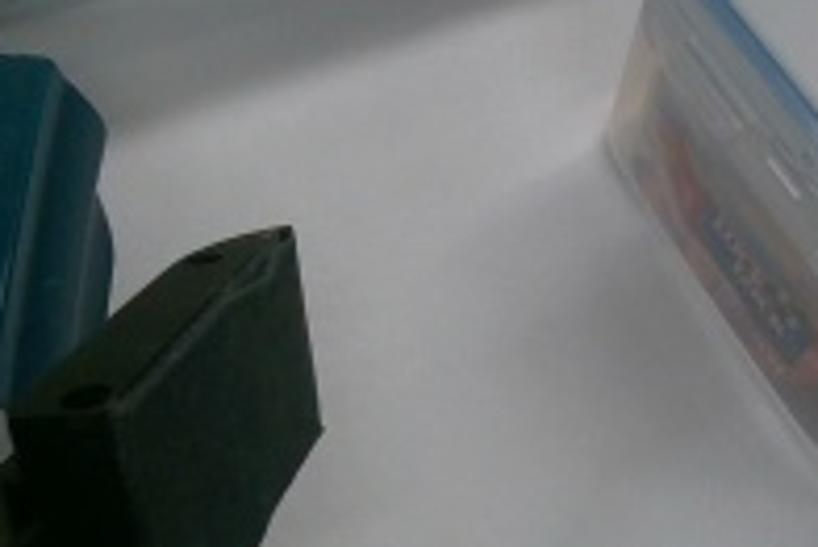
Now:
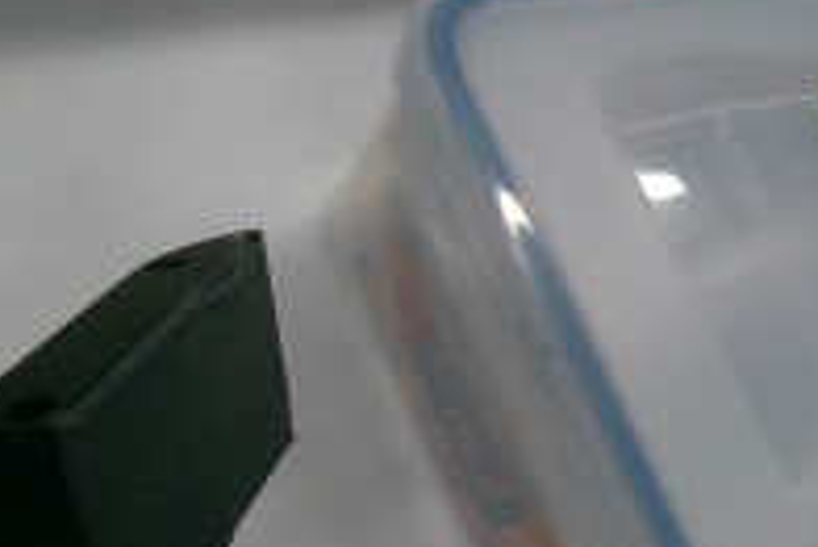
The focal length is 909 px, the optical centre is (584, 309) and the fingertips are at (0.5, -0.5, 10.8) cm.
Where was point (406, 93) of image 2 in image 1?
out of view
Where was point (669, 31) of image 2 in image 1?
out of view
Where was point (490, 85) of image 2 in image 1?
out of view
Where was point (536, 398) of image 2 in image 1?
[805, 205]
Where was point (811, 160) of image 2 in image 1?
out of view
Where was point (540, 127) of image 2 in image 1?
out of view
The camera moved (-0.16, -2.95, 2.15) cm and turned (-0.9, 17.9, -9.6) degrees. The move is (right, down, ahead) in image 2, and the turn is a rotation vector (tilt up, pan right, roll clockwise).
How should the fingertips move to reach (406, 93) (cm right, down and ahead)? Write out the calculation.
In image 1: out of view, so can't triangulate
Estimated depth ≈ 13.8 cm
Right of the camera = (x − centre x) × depth ÷ focal length = (406 − 584) × 13.8 ÷ 909 = -2.7 cm
Down from the camera = (y − centre y) × depth ÷ focal length = (93 − 309) × 13.8 ÷ 909 = -3.3 cm
Offset = (right, down, depth) − fingertips = (-2.7, -3.3, 13.8) − (0.5, -0.5, 10.8) = (-3.2, -2.8, 3.0) cm
If I closed now, would that point be between the fingertips? no
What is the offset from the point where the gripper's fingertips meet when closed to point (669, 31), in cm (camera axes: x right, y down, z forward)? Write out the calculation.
In image 1: out of view, so can't triangulate
Estimated depth ≈ 16.1 cm
Right of the camera = (x − centre x) × depth ÷ focal length = (669 − 584) × 16.1 ÷ 909 = 1.5 cm
Down from the camera = (y − centre y) × depth ÷ focal length = (31 − 309) × 16.1 ÷ 909 = -4.9 cm
Offset = (right, down, depth) − fingertips = (1.5, -4.9, 16.1) − (0.5, -0.5, 10.8) = (1.0, -4.4, 5.3) cm
If I closed now, would that point be between the fingertips? no
